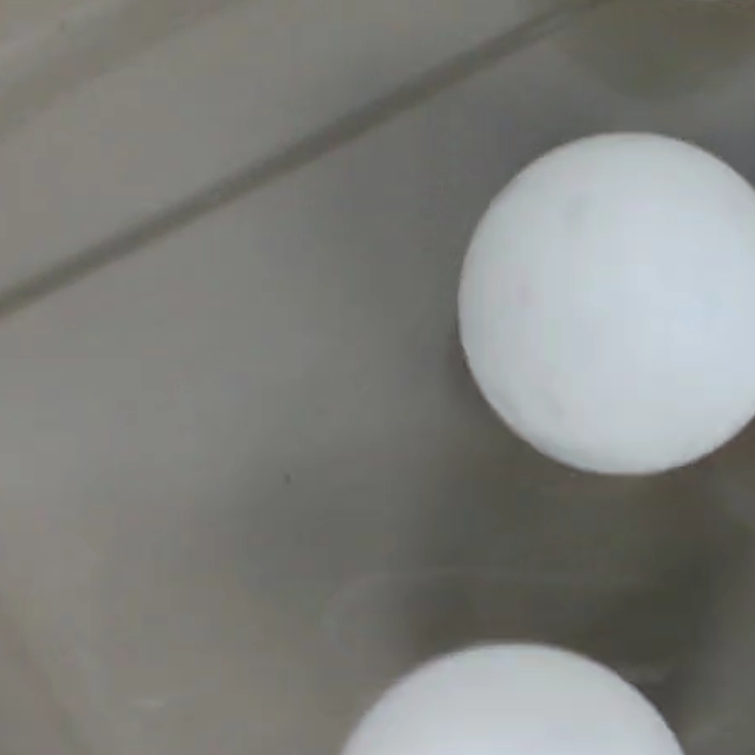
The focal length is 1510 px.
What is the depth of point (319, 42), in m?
0.202
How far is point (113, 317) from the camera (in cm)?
19.9
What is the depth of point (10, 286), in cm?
19.6
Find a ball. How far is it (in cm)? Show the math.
Location: (630, 274)
Opposite edges: (508, 424), (749, 183)
Apparent span = √((749 − 508)² + (424 − 183)²) = 341 px
Real span ≈ 3.9 cm
Depth = focal length × real span ÷ apparent span = 1510 × 3.9 ÷ 341 = 17.3 cm
